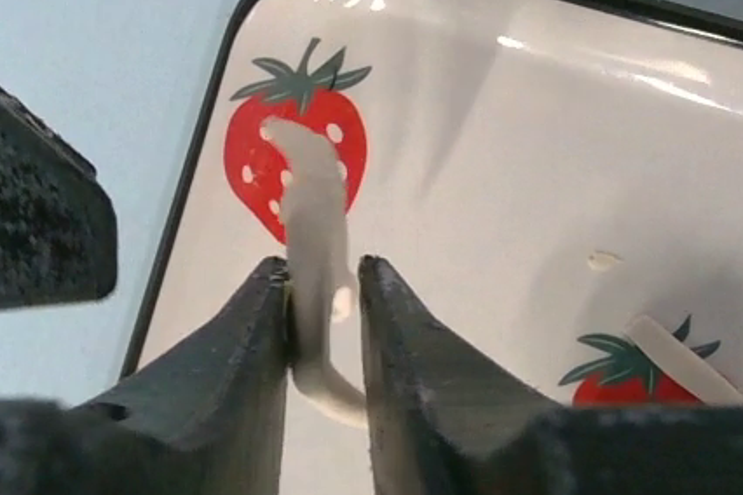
[INFO] sideways move to the white strawberry-print tray located at 621,159: 8.5cm to the right
[INFO] forward gap from fingertips along the approach axis to the white strawberry-print tray located at 621,159: 6.1cm
